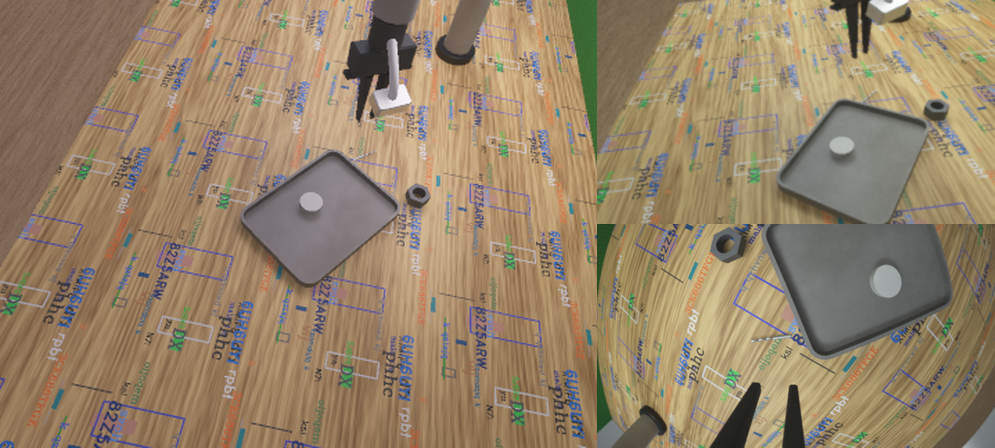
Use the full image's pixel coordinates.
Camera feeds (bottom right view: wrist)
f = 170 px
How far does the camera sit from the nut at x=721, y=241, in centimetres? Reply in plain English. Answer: Relative to the camera, the nut at x=721, y=241 sits at a depth of 17.4 cm.
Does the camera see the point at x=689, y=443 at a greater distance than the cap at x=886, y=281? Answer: Yes.
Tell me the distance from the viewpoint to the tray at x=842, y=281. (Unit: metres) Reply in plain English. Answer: In this image, the depth of the tray at x=842, y=281 is roughly 0.191 m.
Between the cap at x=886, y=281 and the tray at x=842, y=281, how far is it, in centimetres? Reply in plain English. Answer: The 3D distance between the tray at x=842, y=281 and the cap at x=886, y=281 comes to 5.5 cm.
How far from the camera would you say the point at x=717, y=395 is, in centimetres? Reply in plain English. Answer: Seen from the camera, the point at x=717, y=395 lies at a depth of 24.7 cm.
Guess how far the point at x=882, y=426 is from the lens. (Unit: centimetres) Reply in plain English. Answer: Relative to the camera, the point at x=882, y=426 sits at a depth of 25.7 cm.
